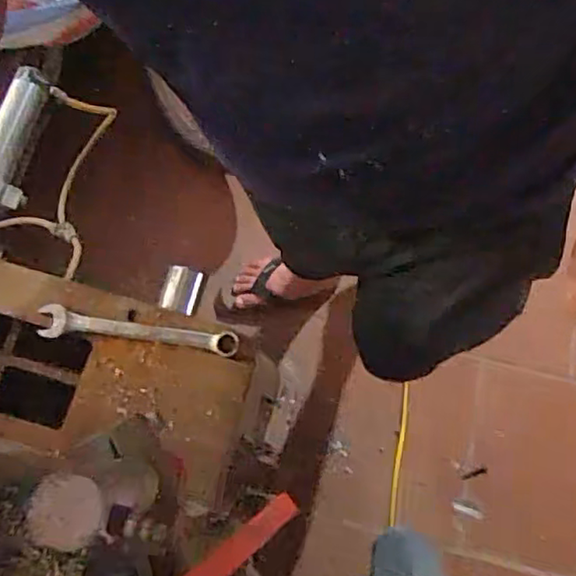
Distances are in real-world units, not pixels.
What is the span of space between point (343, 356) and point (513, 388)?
14.96 inches

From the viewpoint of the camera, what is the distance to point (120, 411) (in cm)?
61.4

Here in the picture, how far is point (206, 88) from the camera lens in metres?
0.338

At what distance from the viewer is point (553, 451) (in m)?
1.403

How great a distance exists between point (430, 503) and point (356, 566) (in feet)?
0.654

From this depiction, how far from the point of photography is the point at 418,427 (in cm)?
140.1

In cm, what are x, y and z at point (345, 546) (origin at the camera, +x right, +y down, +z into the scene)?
(11.5, 51.7, 133.3)

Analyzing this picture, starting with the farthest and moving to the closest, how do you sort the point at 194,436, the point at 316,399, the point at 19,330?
1. the point at 316,399
2. the point at 19,330
3. the point at 194,436

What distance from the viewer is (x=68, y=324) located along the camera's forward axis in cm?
62.5

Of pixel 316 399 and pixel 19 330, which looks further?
pixel 316 399

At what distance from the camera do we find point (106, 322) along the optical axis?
62.6 centimetres

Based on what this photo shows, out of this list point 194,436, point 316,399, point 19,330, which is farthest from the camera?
point 316,399

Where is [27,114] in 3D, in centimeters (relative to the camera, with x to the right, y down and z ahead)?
(-27.5, -18.4, 62.2)

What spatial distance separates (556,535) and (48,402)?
1.146m

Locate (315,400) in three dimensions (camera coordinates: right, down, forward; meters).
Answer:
(0.059, 0.238, 1.393)

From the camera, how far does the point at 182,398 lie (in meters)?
0.603

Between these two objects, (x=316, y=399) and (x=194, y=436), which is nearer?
(x=194, y=436)

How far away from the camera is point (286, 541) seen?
1.255 m

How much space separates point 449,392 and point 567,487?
31.7 cm

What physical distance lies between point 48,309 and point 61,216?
0.238 m

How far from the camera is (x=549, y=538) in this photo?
137.7 cm

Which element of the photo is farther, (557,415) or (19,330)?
(557,415)

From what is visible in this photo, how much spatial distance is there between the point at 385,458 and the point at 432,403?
0.157m
